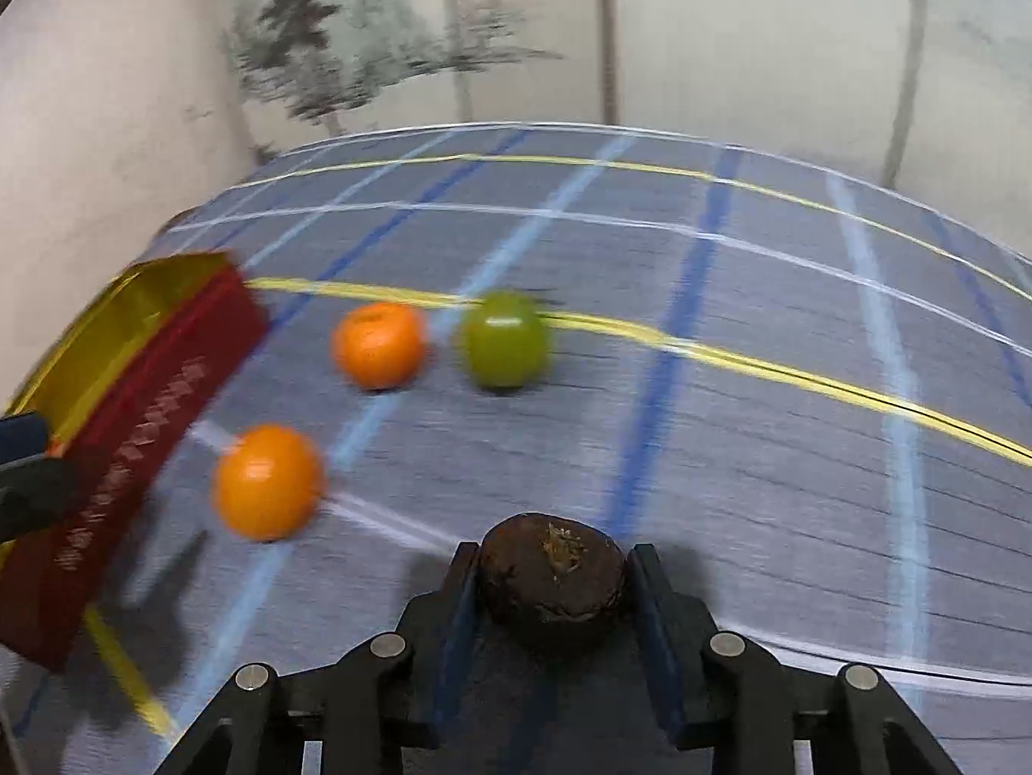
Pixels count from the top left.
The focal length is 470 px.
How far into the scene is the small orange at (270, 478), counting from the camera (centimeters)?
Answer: ~12.3 centimeters.
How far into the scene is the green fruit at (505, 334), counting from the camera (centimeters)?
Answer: ~15.4 centimeters.
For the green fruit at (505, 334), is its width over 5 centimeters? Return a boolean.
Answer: False
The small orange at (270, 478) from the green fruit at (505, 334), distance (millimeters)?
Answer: ~90 millimeters.
